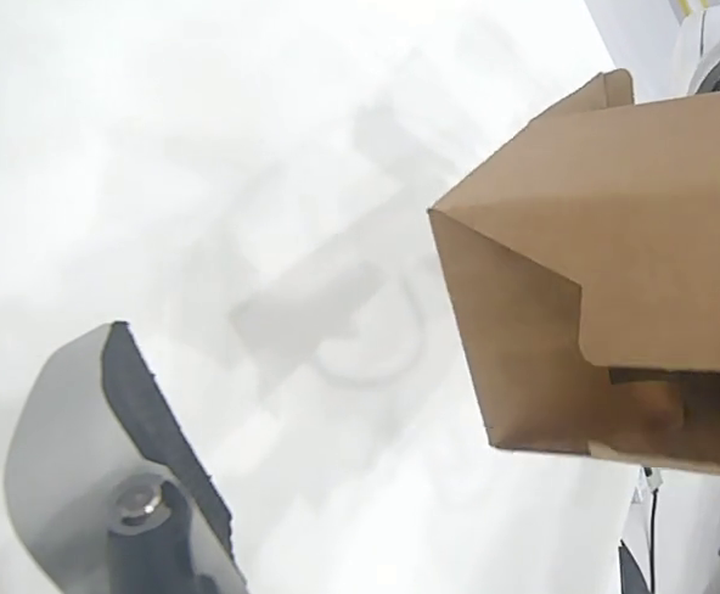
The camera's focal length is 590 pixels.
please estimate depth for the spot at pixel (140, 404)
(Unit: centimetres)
Roughly 9.9 centimetres
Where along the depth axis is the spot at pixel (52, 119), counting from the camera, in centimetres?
Roughly 24.5 centimetres
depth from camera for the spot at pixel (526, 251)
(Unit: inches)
Roughly 5.2 inches
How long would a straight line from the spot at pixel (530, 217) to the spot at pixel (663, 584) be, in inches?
Roughly 70.3 inches
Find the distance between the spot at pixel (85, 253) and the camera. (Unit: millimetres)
Roughly 241 millimetres
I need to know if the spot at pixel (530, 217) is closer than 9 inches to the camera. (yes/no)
Yes
